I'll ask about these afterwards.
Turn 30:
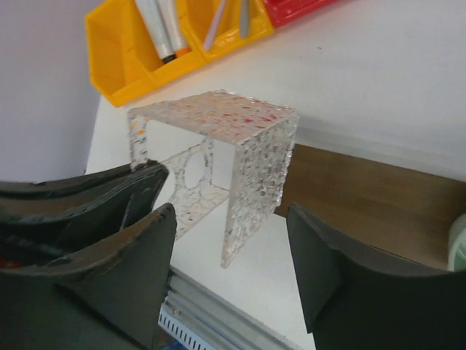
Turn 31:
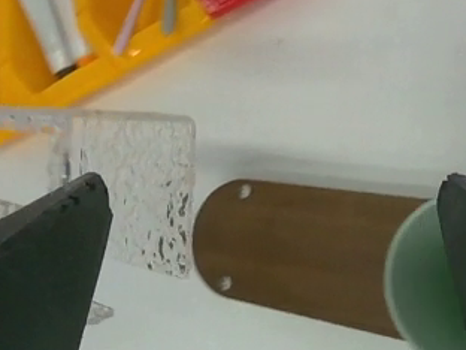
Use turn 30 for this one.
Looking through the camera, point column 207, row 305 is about 481 millimetres away.
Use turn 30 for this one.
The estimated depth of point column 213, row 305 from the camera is 475 millimetres.
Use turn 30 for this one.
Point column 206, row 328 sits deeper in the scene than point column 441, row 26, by 158 millimetres.
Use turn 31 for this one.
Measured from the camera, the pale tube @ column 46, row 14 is 661 millimetres away.
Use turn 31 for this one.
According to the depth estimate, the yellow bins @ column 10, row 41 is 656 millimetres from the camera.
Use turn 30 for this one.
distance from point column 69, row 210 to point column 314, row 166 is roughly 291 millimetres
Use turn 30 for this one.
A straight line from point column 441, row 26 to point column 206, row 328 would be 541 millimetres long.
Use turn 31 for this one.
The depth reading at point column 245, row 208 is 499 millimetres.
